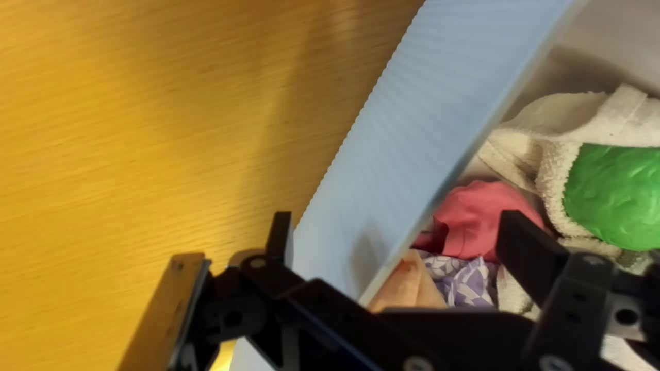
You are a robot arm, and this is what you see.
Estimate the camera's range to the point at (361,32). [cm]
26.2

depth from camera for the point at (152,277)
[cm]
33.1

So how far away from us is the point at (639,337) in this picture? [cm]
11.3

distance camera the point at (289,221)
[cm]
14.2

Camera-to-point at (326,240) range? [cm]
23.8

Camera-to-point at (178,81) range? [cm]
26.6

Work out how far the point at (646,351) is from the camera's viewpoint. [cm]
11.1

